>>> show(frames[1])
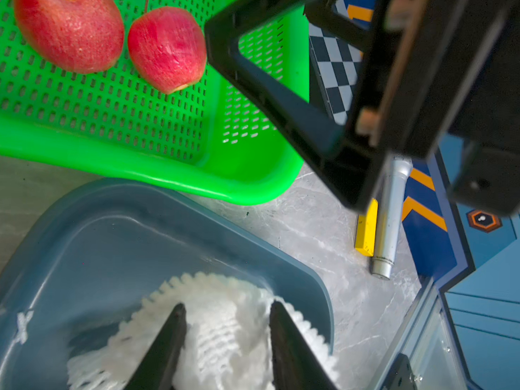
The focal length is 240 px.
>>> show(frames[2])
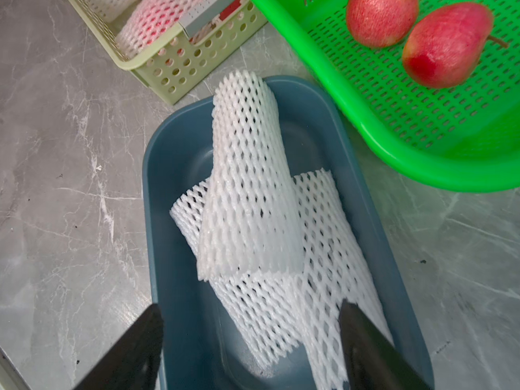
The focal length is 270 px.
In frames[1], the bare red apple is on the left.
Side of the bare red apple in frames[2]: right.
